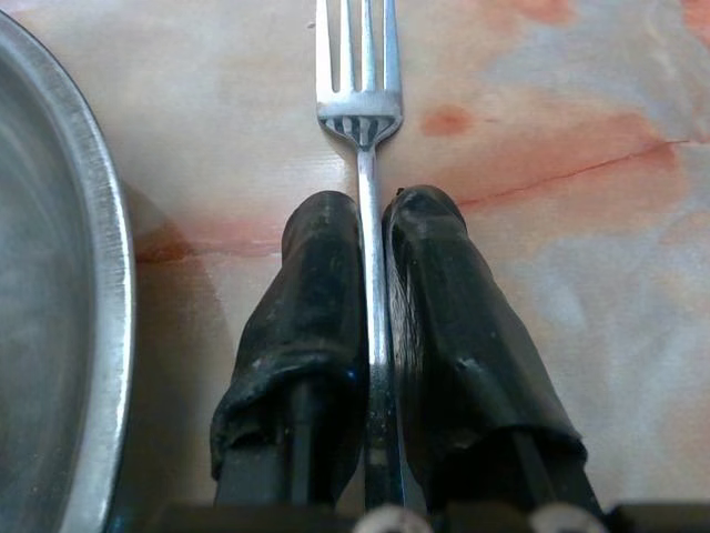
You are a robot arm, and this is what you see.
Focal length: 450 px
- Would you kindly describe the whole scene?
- Two black gripper fingers are on either side of a silver fork, whose tines point away from the camera. Part of a round, grey metal dish is visible on the left. Everything is over a pale brownish surface with reddish patches.
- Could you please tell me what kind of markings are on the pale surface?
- Reddish, blotchy stains
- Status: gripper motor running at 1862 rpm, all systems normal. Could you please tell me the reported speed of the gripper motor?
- The gripper motor is running at 1862 rpm.
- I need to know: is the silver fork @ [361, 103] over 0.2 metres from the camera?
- nope
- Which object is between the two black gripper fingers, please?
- A silver fork
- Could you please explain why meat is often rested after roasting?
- Resting lets the juices settle back through the meat, so less is lost when it is carved.
